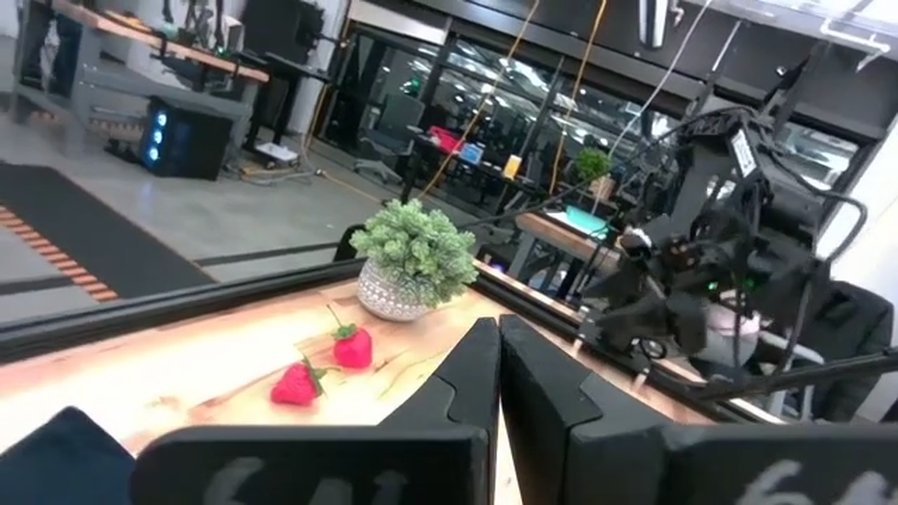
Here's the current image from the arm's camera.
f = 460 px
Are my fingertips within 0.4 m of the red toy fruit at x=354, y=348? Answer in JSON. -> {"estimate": true}
